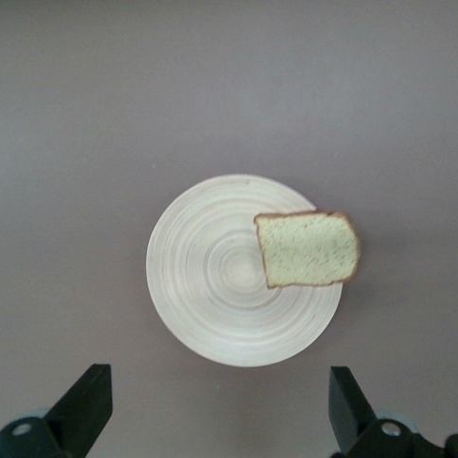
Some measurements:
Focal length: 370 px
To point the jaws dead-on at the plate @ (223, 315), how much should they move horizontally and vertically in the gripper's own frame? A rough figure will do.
left 3 centimetres, down 11 centimetres
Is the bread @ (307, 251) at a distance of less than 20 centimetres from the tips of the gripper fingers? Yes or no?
no
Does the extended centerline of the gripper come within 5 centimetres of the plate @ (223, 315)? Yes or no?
no
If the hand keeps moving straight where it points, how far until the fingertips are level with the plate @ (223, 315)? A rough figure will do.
around 42 centimetres
